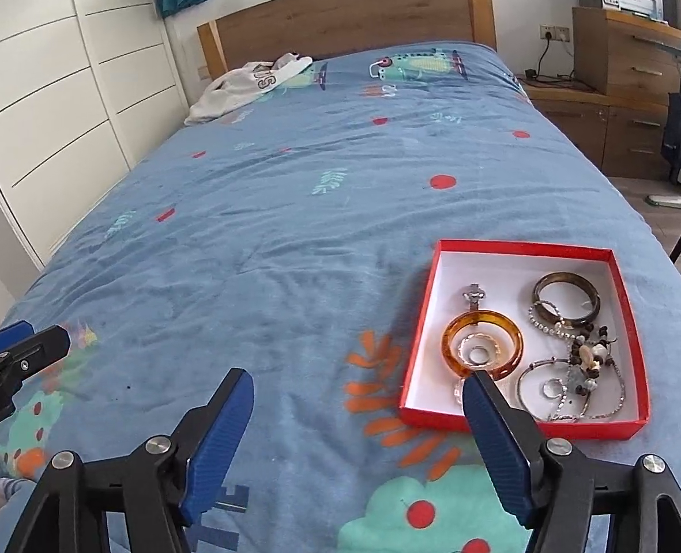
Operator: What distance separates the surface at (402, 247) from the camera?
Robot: It's 44.1 cm away.
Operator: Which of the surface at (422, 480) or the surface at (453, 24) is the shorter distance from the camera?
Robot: I'd say the surface at (422, 480).
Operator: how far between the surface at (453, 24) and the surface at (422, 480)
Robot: About 185.1 cm apart.
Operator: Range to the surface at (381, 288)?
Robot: It's about 39.1 cm away.
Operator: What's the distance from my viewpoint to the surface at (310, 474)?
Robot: Approximately 25.8 cm.
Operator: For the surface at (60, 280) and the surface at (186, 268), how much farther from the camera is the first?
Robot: It's 12.1 cm farther away.
